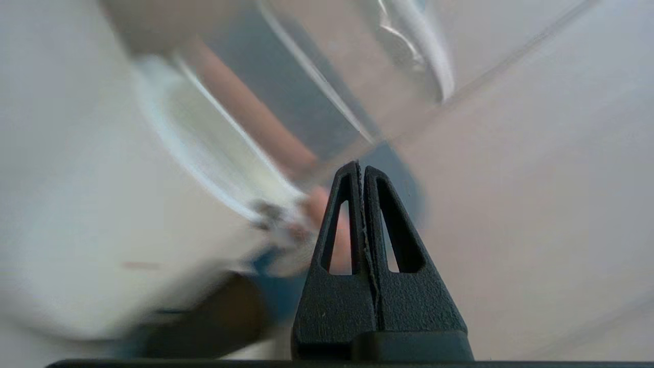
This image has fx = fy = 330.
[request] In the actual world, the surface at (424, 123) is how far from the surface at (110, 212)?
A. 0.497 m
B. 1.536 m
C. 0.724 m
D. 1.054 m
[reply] D.
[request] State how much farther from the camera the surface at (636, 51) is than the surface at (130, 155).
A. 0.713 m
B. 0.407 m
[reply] A.
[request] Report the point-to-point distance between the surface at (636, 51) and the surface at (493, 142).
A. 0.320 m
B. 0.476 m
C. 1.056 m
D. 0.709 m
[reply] B.
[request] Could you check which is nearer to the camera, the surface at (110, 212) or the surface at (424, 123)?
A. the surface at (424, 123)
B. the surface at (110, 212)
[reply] B.
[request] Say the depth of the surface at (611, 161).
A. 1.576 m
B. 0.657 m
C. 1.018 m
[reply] C.
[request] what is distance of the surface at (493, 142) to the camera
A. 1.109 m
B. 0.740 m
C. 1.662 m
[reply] A.
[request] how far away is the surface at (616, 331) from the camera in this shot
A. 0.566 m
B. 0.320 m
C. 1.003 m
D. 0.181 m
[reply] C.
